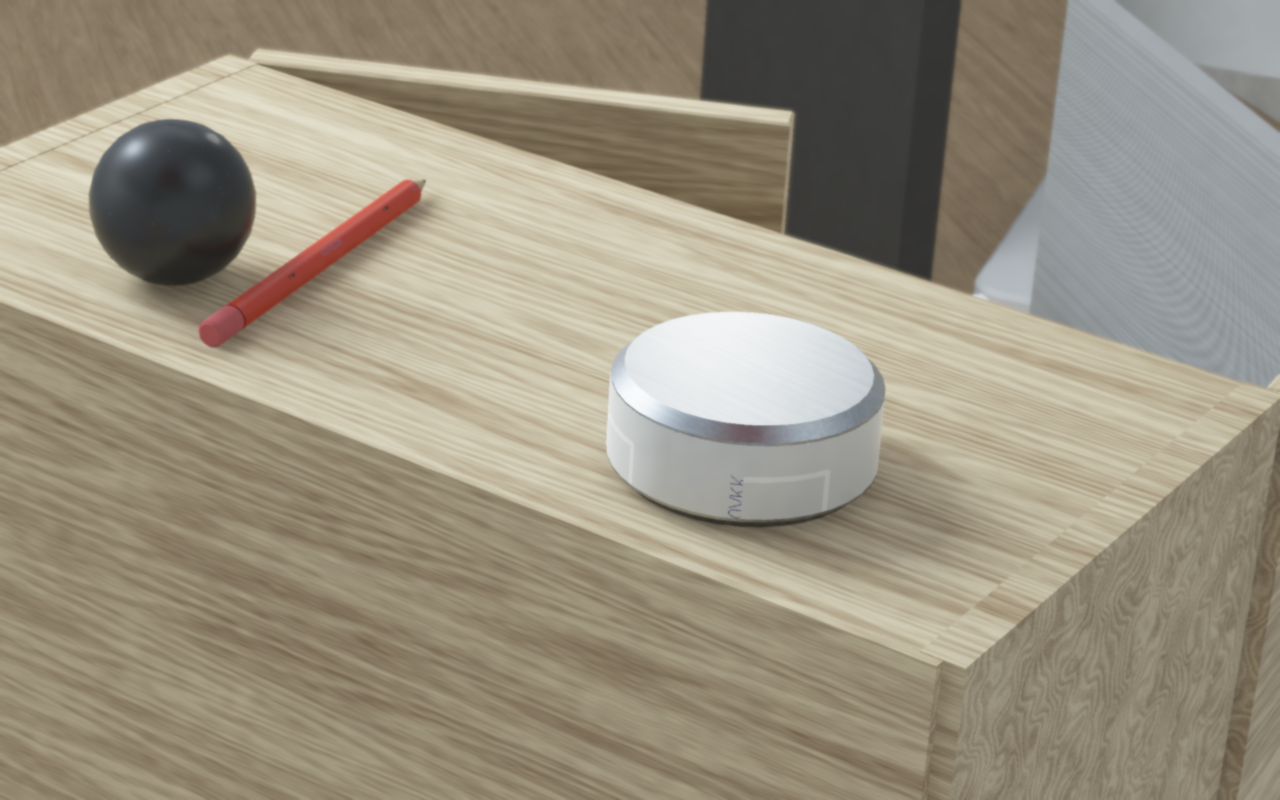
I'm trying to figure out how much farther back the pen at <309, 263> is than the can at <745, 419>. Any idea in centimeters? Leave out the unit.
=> 14.3
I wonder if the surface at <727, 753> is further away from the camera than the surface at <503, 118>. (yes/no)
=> No.
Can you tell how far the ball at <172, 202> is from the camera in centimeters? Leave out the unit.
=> 104.2
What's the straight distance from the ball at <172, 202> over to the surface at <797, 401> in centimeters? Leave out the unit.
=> 23.2
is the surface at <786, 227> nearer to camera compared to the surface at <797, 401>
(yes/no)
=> No.
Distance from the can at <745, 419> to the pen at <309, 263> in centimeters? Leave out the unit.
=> 21.1
